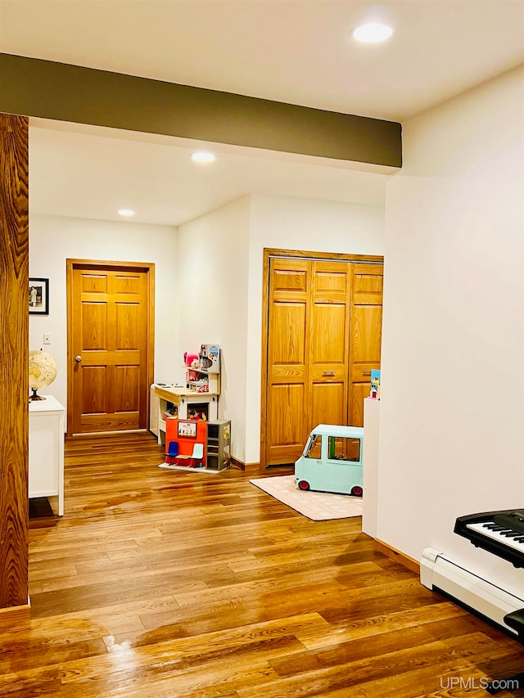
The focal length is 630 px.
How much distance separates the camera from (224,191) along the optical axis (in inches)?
216

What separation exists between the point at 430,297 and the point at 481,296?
1.26 ft

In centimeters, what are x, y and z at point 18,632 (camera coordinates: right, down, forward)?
(-107, 125, 276)

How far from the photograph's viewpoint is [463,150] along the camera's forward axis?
3088 millimetres

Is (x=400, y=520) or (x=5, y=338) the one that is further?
(x=400, y=520)

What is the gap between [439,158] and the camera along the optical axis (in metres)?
3.26

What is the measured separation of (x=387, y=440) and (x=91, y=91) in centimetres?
244

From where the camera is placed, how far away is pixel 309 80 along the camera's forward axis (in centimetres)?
292

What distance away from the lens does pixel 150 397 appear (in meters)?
7.54

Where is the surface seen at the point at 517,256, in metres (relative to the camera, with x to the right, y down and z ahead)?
(1.13, -0.41, 2.77)

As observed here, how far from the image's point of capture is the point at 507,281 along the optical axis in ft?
9.28

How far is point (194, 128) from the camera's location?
10.0 ft

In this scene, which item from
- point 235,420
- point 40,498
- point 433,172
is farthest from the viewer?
point 235,420

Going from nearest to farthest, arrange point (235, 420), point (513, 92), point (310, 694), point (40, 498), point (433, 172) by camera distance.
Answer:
1. point (310, 694)
2. point (513, 92)
3. point (433, 172)
4. point (40, 498)
5. point (235, 420)

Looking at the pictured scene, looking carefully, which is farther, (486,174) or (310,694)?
(486,174)

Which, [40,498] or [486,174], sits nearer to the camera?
[486,174]

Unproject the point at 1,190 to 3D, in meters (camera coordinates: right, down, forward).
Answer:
(-1.16, -0.71, 2.79)

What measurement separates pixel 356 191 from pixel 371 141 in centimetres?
192

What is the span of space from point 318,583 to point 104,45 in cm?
277

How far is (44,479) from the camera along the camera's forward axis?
4246 mm

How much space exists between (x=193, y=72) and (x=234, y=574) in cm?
257

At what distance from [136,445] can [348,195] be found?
3448 mm

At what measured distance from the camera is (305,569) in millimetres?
3518
